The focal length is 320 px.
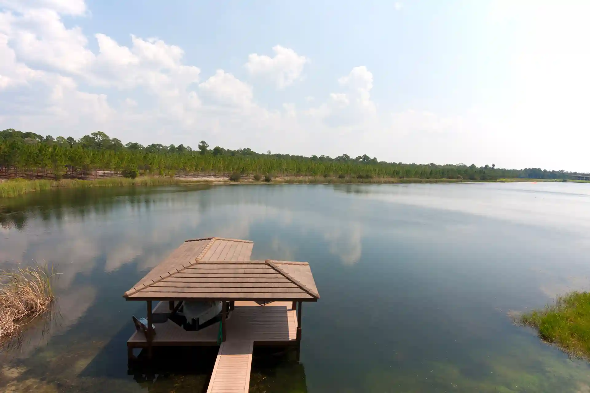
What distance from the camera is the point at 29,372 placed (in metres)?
10.2

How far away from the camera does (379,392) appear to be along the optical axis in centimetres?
1011

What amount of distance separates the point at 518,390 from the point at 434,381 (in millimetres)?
2585

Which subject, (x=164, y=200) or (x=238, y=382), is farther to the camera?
(x=164, y=200)

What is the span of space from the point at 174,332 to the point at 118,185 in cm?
6210

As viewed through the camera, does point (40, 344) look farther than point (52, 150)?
No

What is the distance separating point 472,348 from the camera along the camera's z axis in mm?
12688

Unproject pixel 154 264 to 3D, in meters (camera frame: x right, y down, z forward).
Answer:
(-8.87, 4.32, 20.28)

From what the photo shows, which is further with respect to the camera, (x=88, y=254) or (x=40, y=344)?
(x=88, y=254)

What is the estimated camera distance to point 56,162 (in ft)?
203

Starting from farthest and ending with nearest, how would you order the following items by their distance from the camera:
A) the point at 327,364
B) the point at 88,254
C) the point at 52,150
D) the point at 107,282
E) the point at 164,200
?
1. the point at 52,150
2. the point at 164,200
3. the point at 88,254
4. the point at 107,282
5. the point at 327,364

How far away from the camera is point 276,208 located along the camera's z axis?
1735 inches

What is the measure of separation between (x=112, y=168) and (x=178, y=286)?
244 feet

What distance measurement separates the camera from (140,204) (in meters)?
43.8

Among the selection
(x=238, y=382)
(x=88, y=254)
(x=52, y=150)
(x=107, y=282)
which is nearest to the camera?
(x=238, y=382)

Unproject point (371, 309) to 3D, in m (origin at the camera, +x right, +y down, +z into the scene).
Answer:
(3.71, 5.50, 15.57)

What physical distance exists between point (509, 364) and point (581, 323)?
17.5ft

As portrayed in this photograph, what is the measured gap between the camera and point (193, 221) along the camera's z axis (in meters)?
33.4

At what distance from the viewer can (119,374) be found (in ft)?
34.2

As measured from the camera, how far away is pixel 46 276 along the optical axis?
16500 mm

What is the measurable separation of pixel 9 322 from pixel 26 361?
266 centimetres

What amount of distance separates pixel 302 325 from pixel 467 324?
299 inches

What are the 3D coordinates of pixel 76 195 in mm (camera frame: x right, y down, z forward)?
(-33193, -210, 48750)
